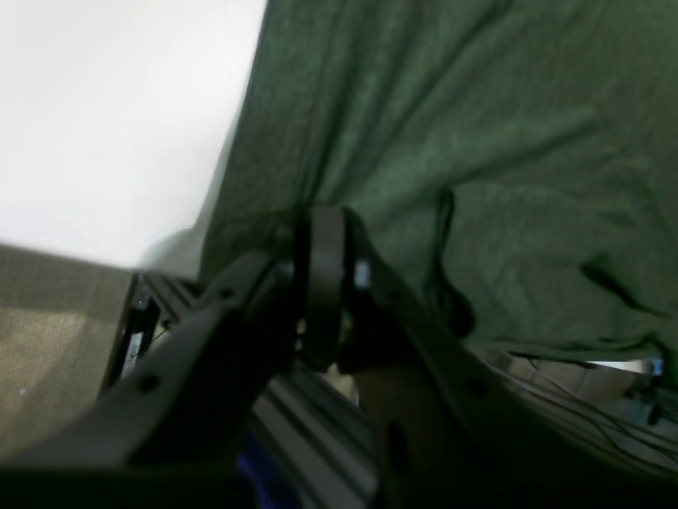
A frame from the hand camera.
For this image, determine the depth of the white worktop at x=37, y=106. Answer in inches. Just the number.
3.5
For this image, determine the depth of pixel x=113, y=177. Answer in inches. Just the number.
4.0
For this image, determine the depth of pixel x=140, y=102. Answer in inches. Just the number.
4.0
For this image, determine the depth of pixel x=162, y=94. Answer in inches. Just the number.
4.1
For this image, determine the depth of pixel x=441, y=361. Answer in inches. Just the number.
2.7
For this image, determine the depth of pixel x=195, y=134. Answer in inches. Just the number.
4.4
